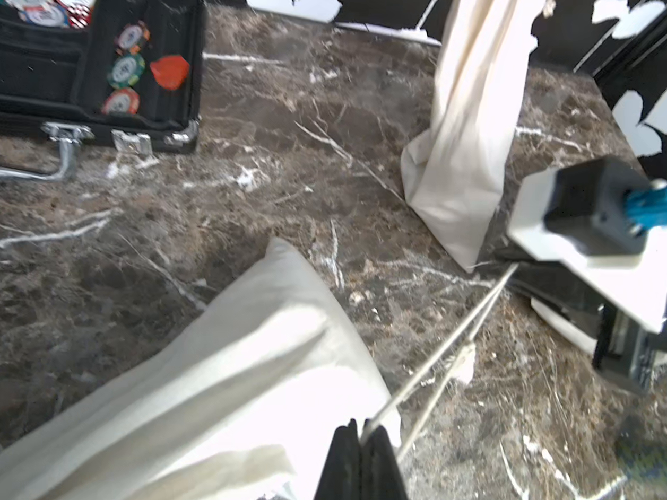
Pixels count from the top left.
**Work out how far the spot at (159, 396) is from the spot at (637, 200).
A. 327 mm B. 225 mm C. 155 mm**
B

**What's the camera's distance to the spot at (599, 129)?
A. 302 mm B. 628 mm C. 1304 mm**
B

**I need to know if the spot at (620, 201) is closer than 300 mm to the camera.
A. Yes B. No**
A

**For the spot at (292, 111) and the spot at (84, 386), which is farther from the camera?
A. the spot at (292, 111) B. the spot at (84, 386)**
A

